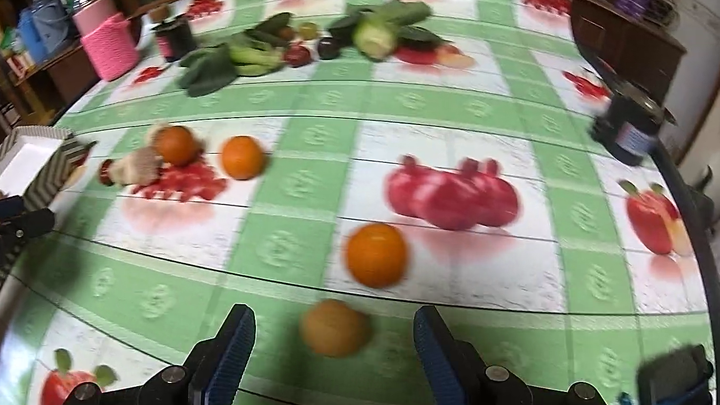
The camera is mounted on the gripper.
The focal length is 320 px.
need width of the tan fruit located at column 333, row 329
About 2.9 centimetres, judging by the image.

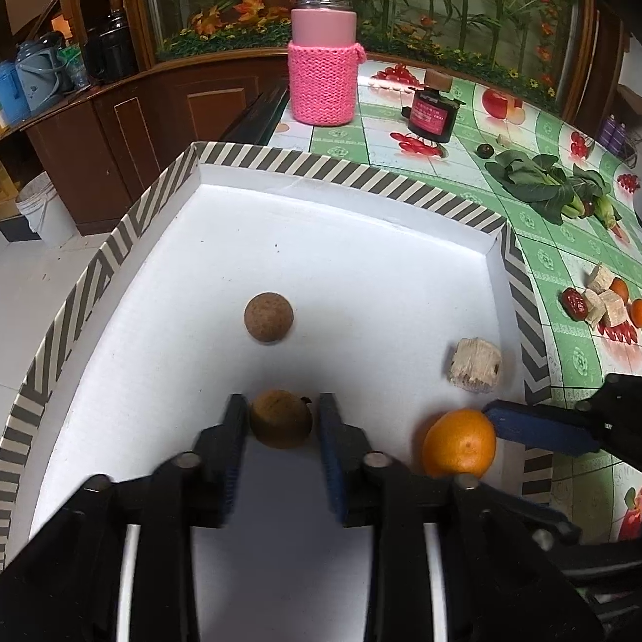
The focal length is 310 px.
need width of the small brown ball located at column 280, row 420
About 2.3 centimetres, judging by the image.

